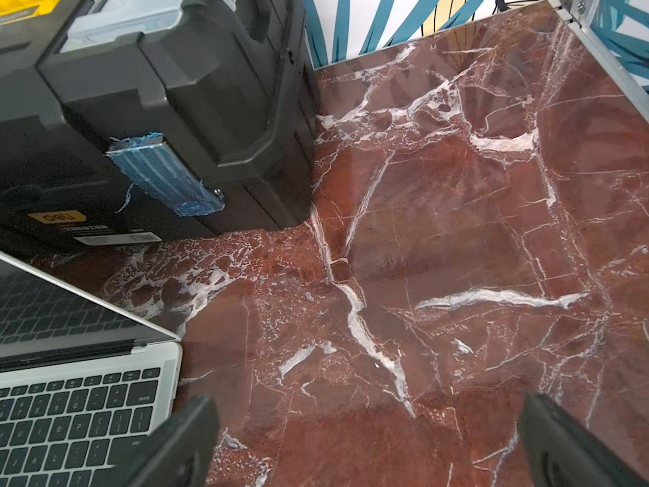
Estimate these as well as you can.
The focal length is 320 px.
Prompt: Would the gripper have to move left or right to meet the laptop?
Response: Left.

Prompt: If the gripper moves 0.2 m in the direction it points, is it still short of the laptop, or not?
Response: No.

